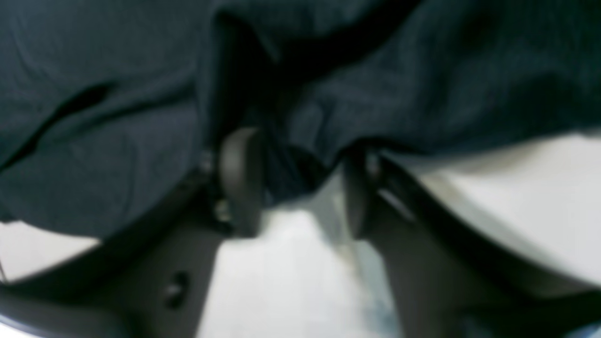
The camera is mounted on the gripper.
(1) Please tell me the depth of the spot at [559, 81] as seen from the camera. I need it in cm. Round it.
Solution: 8 centimeters.
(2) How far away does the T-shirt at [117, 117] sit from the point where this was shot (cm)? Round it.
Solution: 17 centimeters.
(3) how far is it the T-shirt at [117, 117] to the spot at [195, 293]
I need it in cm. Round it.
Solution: 14 centimeters.
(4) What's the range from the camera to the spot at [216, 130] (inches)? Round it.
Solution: 5 inches.
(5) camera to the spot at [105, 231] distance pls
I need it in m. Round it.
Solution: 0.19 meters.
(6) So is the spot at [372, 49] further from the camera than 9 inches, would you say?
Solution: No.
